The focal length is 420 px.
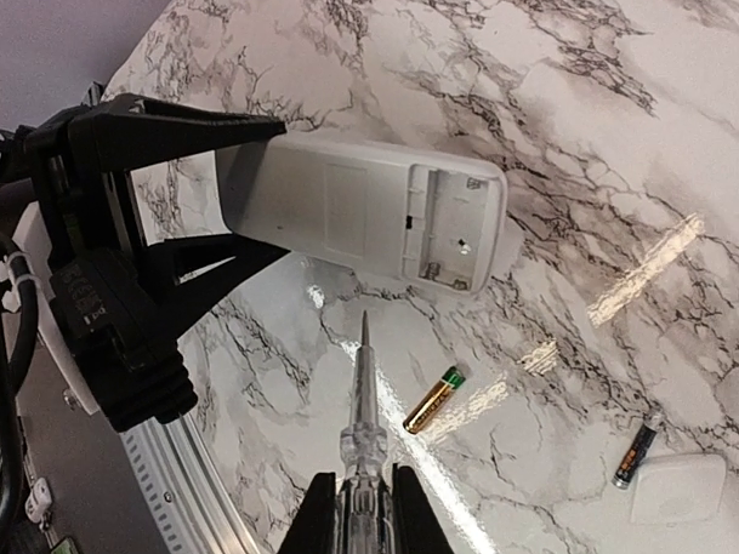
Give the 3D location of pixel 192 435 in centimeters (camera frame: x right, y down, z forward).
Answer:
(-14.6, 13.2, 30.8)

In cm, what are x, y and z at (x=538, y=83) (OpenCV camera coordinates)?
(9.9, -11.2, 21.3)

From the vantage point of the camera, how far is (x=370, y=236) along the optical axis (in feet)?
0.54

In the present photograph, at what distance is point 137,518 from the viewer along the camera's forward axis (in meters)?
0.34

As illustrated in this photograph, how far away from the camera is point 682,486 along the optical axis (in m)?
0.15

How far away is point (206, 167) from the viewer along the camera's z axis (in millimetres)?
337

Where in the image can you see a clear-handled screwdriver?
(362, 413)

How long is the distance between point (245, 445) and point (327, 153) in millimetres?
223

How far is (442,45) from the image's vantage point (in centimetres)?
24.5

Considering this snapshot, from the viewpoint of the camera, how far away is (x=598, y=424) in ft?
0.59

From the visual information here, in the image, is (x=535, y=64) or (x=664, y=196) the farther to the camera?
(x=535, y=64)

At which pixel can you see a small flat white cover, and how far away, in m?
(677, 489), 0.151 m

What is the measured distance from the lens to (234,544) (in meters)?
0.28

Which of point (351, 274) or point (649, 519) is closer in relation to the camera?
point (649, 519)

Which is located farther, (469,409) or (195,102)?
(195,102)

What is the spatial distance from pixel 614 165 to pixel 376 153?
133 millimetres

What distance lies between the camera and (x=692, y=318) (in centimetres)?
16.3

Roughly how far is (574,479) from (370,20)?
0.33 metres

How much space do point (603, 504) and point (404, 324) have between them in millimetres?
150
